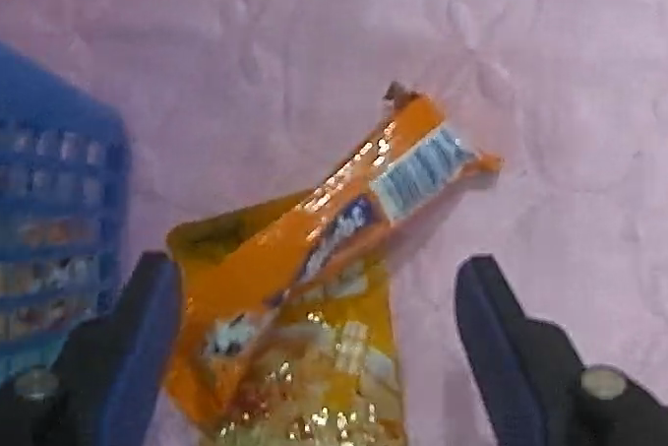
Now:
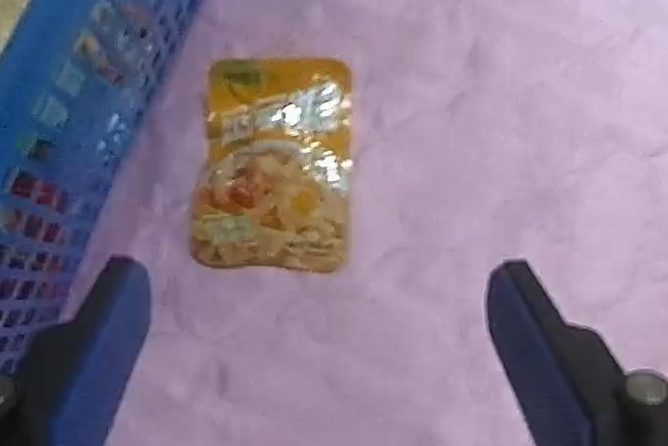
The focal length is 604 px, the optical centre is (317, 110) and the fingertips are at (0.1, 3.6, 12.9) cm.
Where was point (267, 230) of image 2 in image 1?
[296, 440]
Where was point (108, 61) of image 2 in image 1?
[28, 321]
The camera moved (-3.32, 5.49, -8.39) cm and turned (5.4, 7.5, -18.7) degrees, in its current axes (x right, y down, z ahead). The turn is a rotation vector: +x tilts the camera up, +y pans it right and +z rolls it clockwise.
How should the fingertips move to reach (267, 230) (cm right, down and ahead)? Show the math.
In image 1: (296, 440)
Lens distortion: too large to triangulate
Estimated depth ≈ 21.1 cm
Right of the camera = (x − centre x) × depth ÷ focal length = (267 − 317) × 21.1 ÷ 604 = -1.7 cm
Down from the camera = (y − centre y) × depth ÷ focal length = (230 − 110) × 21.1 ÷ 604 = 4.2 cm
From the fingertips = (right, down, depth) − fingertips = (-1.7, 4.2, 21.1) − (0.1, 3.6, 12.9) = (-1.8, 0.6, 8.2) cm
Between the fingers? no
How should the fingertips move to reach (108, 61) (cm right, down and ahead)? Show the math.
In image 1: (28, 321)
Lens distortion: too large to triangulate
Estimated depth ≈ 18.5 cm
Right of the camera ≈ -6.7 cm
Down from the camera ≈ -1.6 cm
From the fingertips = (right, down, depth) − fingertips = (-6.7, -1.6, 18.5) − (0.1, 3.6, 12.9) = (-6.8, -5.2, 5.6) cm
Between the fingers? no
